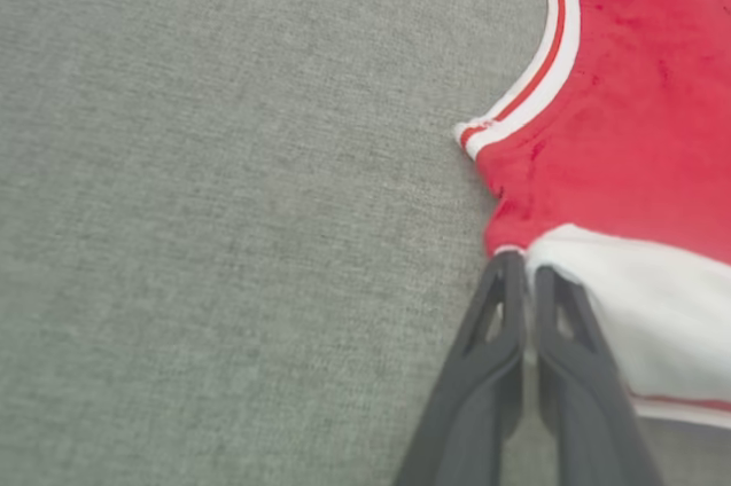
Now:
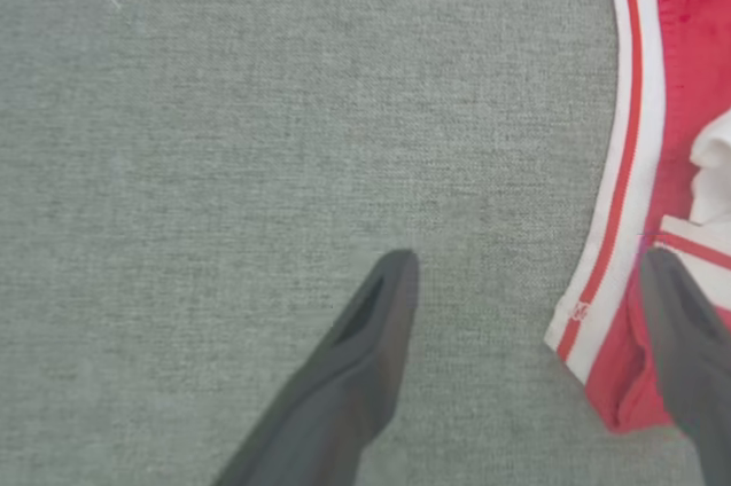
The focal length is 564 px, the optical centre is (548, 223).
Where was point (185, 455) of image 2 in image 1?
[14, 318]
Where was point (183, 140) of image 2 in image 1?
[134, 63]
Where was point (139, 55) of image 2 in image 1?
[122, 1]
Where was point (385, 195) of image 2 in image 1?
[306, 140]
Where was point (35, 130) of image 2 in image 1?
[0, 28]
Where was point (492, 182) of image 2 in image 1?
[409, 152]
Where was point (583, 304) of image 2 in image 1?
moved
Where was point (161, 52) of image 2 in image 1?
[142, 3]
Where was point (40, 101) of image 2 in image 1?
[16, 11]
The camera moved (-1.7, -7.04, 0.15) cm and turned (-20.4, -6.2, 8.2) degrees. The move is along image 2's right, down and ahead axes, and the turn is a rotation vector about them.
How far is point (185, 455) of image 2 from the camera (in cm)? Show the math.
In image 1: (14, 318)
Lens distortion: too large to triangulate
Depth: about 14.4 cm
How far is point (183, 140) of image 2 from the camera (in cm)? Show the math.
In image 1: (134, 63)
Lens distortion: small
Corrected for the turn = (134, 63) rotated by (20.4, 6.2, -8.2) degrees = (132, -97)
Parallax in y = -97 - 140 = -237 px
Pixels from centre = -97 - 223 = -320 px
Depth = (focal length * move down - pixels from centre * move ahead) / parallax = (564 * (-7.04) - (-320) * 0.15) / (-237) = (-3970.56 - (-48)) / (-237) = -3922.56 / (-237) = 16.6 cm
